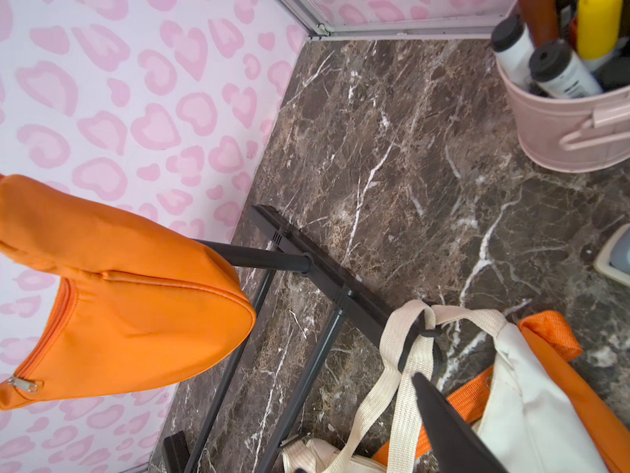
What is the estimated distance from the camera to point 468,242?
0.245m

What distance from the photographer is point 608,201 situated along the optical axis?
18.2 cm

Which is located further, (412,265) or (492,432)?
(412,265)

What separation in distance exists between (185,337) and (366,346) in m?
0.187

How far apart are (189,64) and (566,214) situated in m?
0.562

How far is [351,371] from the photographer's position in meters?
0.312

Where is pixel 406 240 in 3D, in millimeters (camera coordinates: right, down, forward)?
(102, 4, 289)

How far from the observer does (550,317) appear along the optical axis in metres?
0.188

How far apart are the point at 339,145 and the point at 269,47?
0.267m

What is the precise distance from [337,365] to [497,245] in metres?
0.219

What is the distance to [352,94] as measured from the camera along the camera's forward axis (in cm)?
39.9

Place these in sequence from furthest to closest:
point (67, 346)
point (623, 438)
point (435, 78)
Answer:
1. point (435, 78)
2. point (67, 346)
3. point (623, 438)

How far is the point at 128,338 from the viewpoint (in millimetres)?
222

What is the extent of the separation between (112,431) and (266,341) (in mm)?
547

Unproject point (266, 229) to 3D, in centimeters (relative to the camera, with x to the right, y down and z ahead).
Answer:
(-7.5, -1.0, 42.9)

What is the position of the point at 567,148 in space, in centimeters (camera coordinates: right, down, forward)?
(17.5, -5.7, 17.2)

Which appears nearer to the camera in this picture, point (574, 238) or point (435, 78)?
point (574, 238)

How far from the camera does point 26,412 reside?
538mm

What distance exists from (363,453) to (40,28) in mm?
643

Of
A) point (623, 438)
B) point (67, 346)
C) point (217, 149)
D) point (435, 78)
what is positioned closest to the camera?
point (623, 438)

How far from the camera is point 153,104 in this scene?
46.4 cm

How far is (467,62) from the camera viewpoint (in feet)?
0.928
